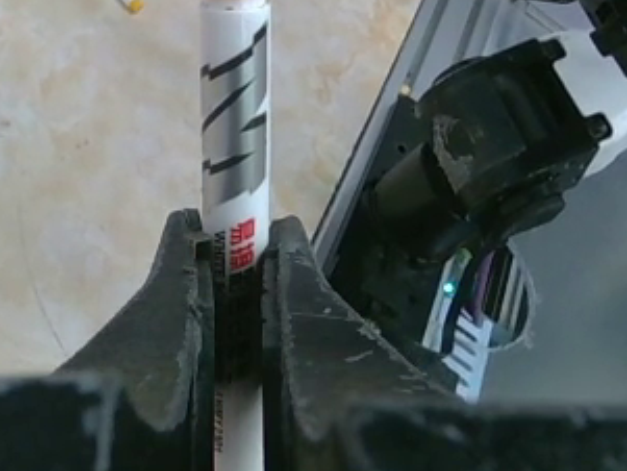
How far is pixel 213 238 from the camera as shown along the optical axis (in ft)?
0.392

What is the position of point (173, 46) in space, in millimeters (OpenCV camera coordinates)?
(-87, -117, 494)

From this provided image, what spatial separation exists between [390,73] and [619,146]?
21.4cm

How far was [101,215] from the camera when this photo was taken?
421 mm

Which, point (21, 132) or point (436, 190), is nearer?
point (21, 132)

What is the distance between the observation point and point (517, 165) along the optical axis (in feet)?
1.320

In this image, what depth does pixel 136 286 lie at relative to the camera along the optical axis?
415 millimetres

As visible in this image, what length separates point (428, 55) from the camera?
625 millimetres

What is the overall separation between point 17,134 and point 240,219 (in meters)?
0.332

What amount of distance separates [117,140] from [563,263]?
32.9cm

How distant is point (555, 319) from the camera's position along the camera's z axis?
22.29 inches

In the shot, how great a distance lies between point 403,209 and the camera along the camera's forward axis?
0.482m

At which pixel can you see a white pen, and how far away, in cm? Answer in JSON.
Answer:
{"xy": [234, 101], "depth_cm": 10.9}

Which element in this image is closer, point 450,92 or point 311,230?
point 450,92

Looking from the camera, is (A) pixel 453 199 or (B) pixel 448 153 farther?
(A) pixel 453 199

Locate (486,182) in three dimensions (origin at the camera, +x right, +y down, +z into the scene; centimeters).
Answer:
(8.4, -2.7, 40.9)

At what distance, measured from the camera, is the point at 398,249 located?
498 mm

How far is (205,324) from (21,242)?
1.052 ft
